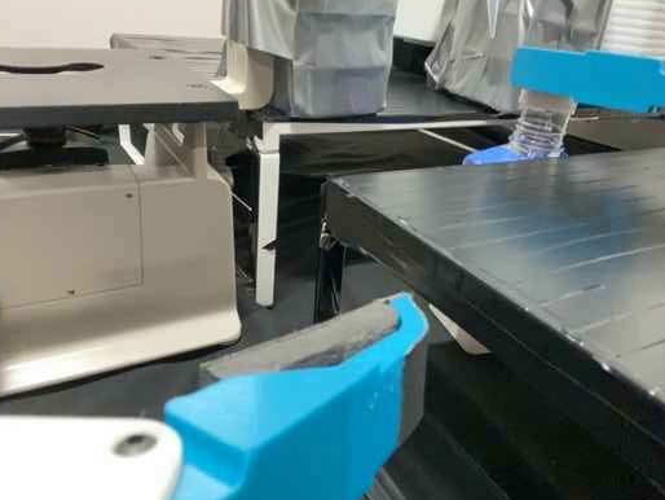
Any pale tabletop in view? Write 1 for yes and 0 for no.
0
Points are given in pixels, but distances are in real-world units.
Between the spot at pixel column 42, row 302 and the spot at pixel column 86, row 236, how far is it? A rough figure will do.
5 cm
What's the 3D distance the spot at pixel column 158, row 356 to the spot at pixel column 622, row 359? A rough figure will do.
31 cm
